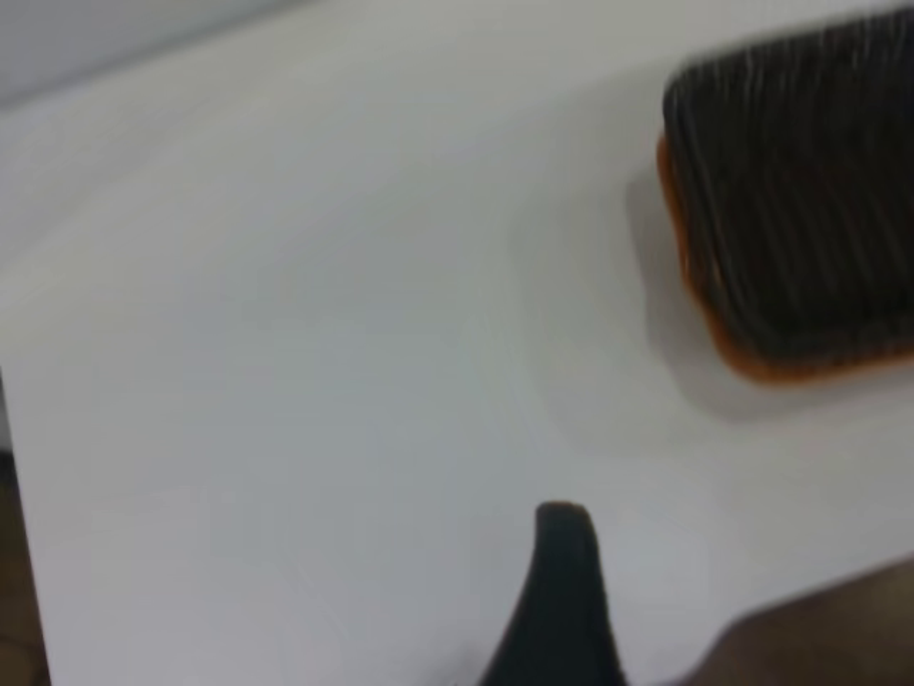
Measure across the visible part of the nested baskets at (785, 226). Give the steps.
Actual size ≈ 20.7 cm
Endpoints: (785, 36), (785, 382)
Apparent size = 382 − 36 = 346 px
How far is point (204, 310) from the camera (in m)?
0.668
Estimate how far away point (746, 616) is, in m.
0.564
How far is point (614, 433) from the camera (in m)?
0.607
